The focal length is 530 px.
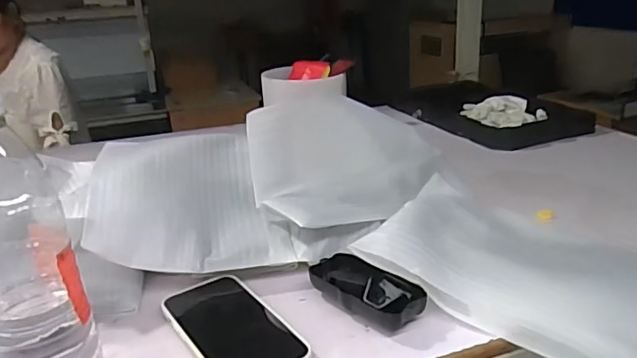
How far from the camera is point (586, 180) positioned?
0.710 meters

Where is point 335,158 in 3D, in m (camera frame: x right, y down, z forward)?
(0.019, -0.021, 0.565)

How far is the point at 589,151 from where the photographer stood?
783 mm

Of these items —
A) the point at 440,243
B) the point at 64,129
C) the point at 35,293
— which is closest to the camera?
the point at 35,293

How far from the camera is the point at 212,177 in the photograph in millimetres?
611

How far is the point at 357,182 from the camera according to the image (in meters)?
0.571

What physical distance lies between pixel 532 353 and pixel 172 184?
1.258ft

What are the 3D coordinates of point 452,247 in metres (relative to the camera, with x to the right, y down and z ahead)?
(0.126, 0.065, 0.486)

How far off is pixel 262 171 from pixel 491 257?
0.248m

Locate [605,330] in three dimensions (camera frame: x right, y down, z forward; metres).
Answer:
(0.231, 0.122, 0.408)

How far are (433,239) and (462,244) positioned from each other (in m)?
0.029

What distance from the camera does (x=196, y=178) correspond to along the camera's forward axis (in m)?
0.594

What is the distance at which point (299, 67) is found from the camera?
104.5 cm

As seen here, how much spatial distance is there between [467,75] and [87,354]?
109.2cm

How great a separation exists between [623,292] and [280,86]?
698 millimetres

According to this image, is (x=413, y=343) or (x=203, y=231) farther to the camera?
(x=203, y=231)

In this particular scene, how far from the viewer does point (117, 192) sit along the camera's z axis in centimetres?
51.3

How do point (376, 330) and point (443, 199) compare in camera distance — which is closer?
point (376, 330)

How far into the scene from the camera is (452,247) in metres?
0.486

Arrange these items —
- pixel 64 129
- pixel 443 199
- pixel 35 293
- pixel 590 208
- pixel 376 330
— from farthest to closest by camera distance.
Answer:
pixel 64 129, pixel 590 208, pixel 443 199, pixel 376 330, pixel 35 293

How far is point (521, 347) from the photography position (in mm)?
405

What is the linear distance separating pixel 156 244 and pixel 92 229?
0.057 m

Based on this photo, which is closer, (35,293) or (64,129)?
(35,293)
